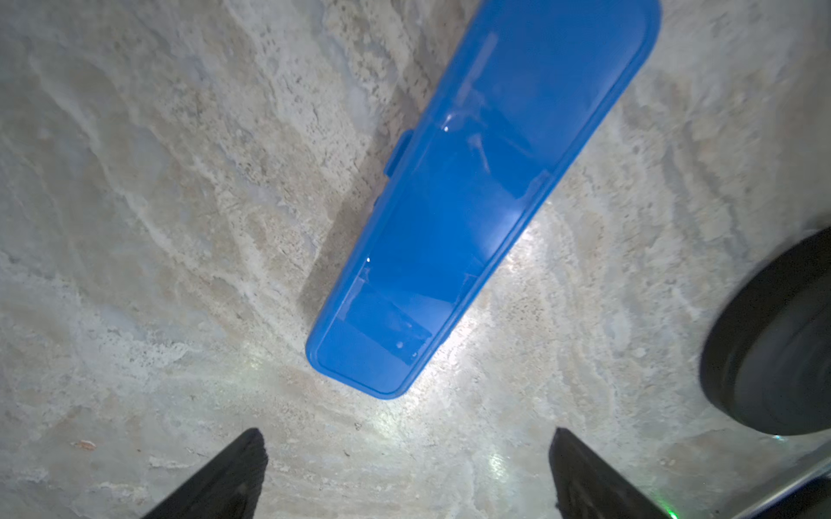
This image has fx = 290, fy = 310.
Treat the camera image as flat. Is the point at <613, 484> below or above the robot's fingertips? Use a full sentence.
The point at <613, 484> appears below the robot's fingertips in the camera image.
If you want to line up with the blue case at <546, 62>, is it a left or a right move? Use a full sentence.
Horizontally, the blue case at <546, 62> is offset from the gripper to the right.
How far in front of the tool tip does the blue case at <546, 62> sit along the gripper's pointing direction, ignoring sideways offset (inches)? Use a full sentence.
Along where the gripper points, the separation between its tips and the blue case at <546, 62> is 1.9 in.
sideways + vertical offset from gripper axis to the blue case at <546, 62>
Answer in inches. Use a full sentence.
The in-plane displacement from the gripper axis to the blue case at <546, 62> amounts to 1.7 in right and 4.0 in up.
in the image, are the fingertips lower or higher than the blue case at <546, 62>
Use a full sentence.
The fingertips are lower in the image.
